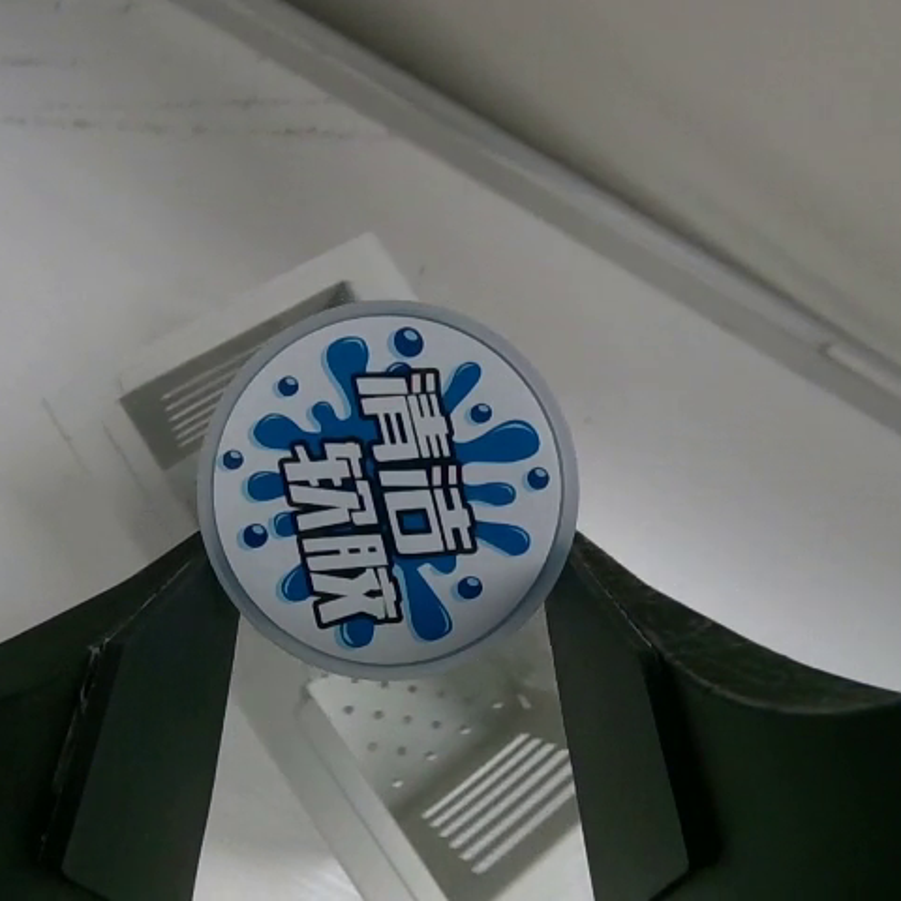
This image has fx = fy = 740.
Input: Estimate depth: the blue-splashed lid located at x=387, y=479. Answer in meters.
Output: ~0.121 meters
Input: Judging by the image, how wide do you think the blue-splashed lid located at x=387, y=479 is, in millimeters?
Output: ~63 millimeters
